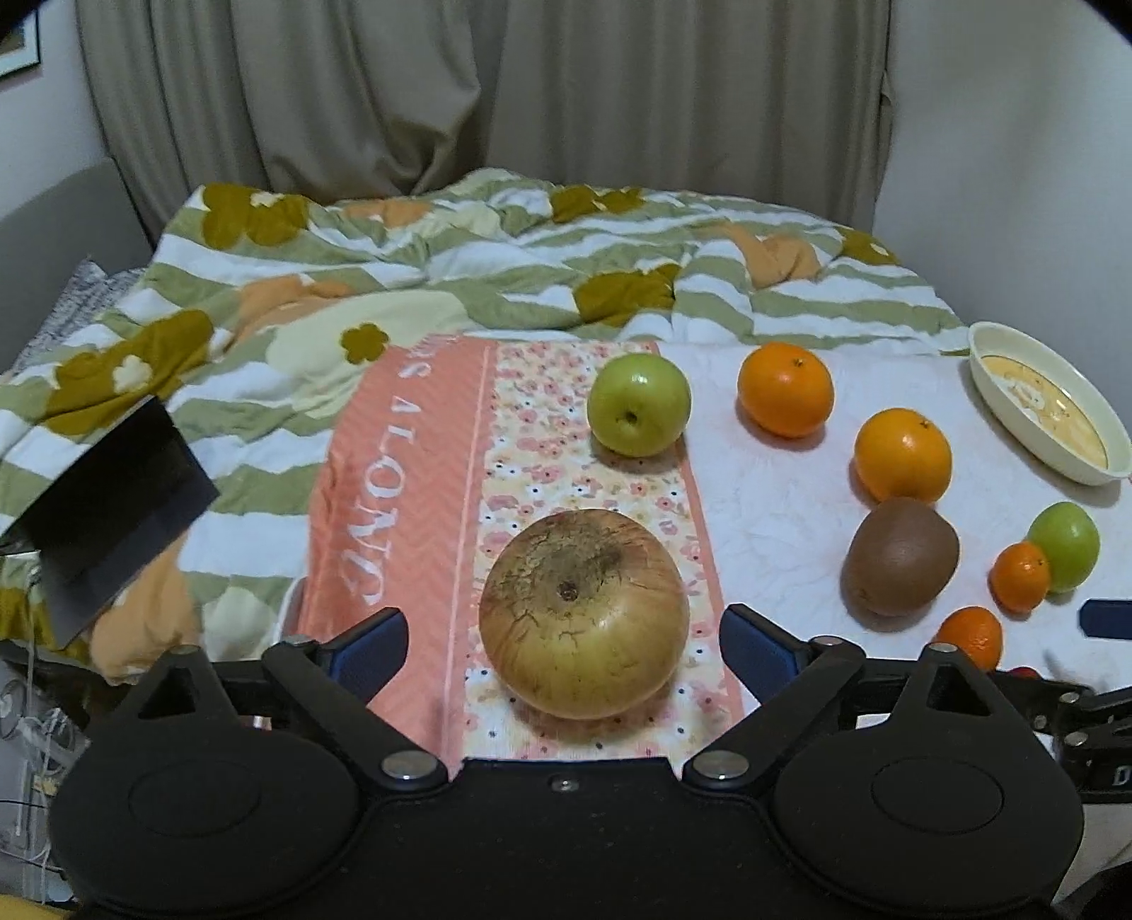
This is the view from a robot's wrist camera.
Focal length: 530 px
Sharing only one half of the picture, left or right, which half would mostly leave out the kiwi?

Left

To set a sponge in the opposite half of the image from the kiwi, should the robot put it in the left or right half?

Left

